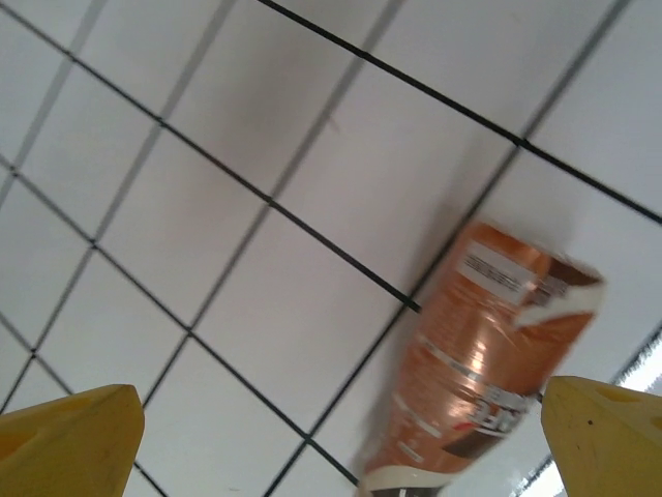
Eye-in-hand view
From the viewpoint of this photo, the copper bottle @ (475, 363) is 157 mm away.
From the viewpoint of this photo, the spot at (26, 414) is 76 mm away.
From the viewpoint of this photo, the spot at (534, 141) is 204 mm away.
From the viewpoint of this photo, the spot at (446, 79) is 218 mm away.
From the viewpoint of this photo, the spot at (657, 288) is 187 mm away.
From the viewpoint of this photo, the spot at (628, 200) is 191 mm away.
